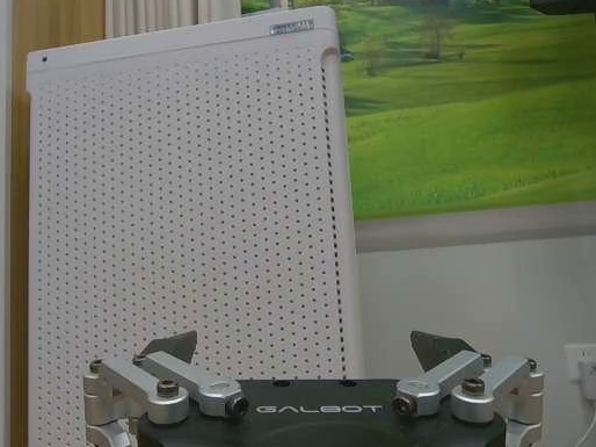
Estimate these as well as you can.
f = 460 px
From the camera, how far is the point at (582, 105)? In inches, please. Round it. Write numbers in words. Forty-six inches
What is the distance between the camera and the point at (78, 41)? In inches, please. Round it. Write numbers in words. Forty-one inches
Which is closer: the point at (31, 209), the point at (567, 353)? The point at (31, 209)
